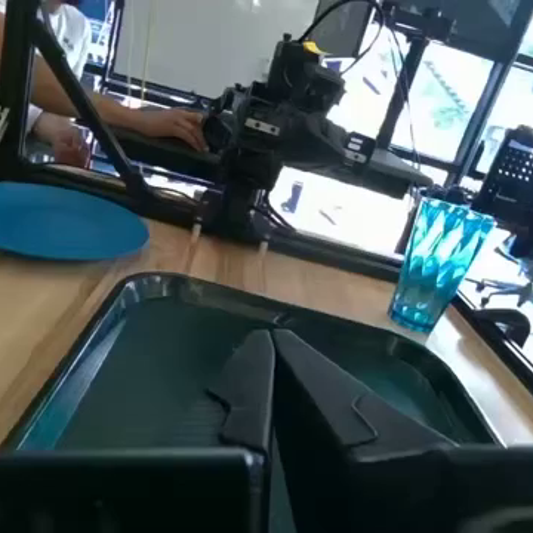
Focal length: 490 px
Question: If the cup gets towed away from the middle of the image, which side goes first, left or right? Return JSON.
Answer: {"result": "right"}

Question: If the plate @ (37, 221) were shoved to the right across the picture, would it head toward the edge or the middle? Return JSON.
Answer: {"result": "the middle"}

